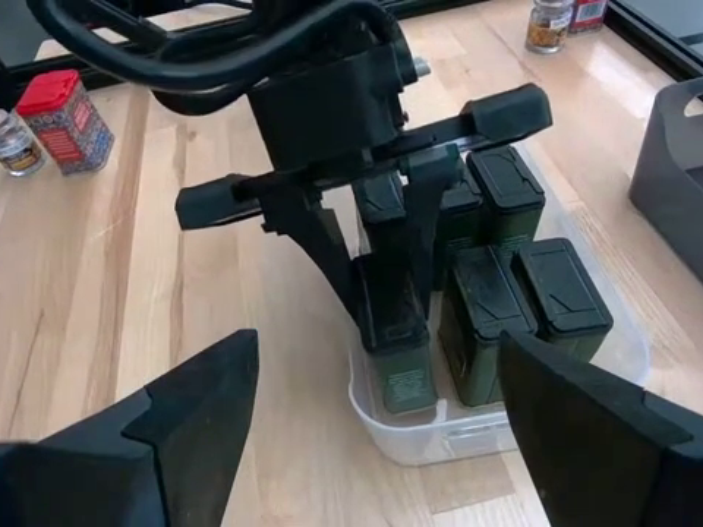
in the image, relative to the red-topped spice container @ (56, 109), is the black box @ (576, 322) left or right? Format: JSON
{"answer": "right"}
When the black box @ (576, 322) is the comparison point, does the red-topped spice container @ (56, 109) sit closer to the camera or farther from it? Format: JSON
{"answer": "farther"}
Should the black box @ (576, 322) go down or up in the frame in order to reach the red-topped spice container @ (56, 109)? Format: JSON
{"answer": "up"}
